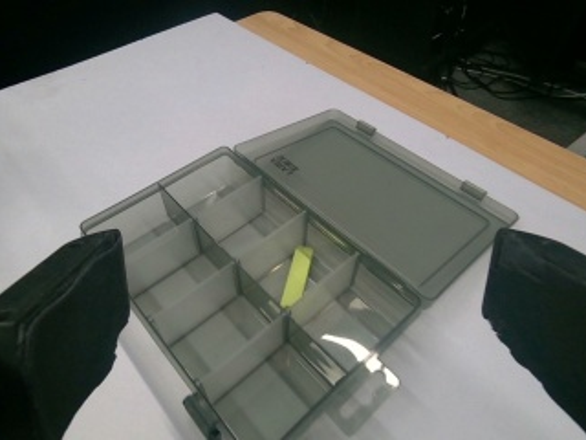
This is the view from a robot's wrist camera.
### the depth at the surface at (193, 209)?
around 0.334 metres

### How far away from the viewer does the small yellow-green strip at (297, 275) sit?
around 0.283 metres

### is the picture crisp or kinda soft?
it's a bit soft and grainy, though everything is still easy to make out.

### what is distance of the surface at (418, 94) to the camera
around 0.482 metres

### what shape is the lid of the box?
a flat rectangle with rounded corners

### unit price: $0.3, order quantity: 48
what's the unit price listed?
the unit price is $0.3.

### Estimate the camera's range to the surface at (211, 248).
around 0.279 metres

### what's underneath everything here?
it's a table with a white covering and a bare wooden edge showing.

